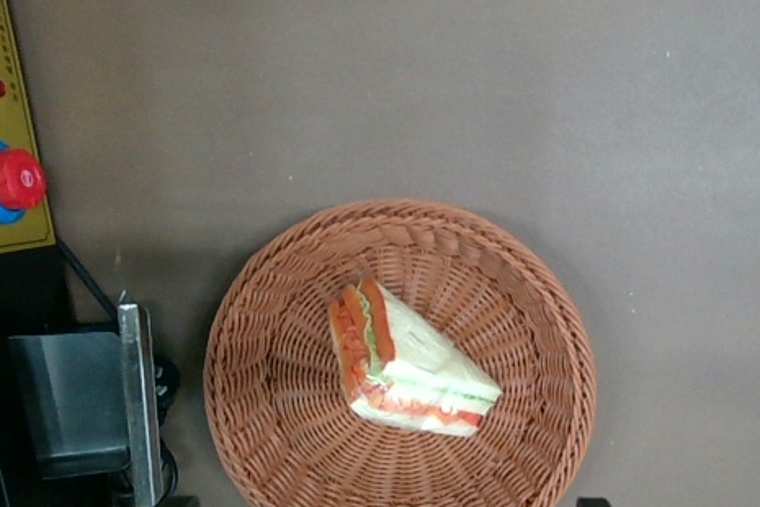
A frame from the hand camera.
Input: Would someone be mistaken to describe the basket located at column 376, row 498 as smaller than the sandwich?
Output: yes
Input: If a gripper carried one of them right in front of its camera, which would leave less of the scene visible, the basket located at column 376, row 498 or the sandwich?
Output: the basket
